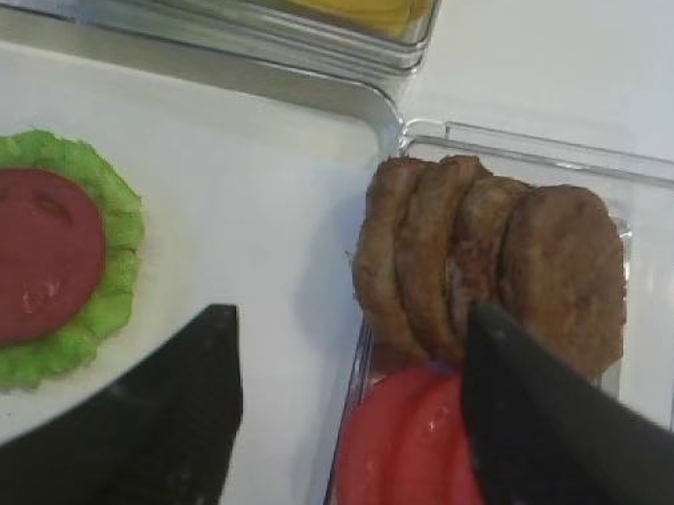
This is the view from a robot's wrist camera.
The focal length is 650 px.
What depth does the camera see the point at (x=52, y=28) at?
Maybe 33.5 cm.
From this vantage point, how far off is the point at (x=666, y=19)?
Around 36.1 cm.
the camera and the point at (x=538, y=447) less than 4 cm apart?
no
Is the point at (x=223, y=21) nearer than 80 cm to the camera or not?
yes
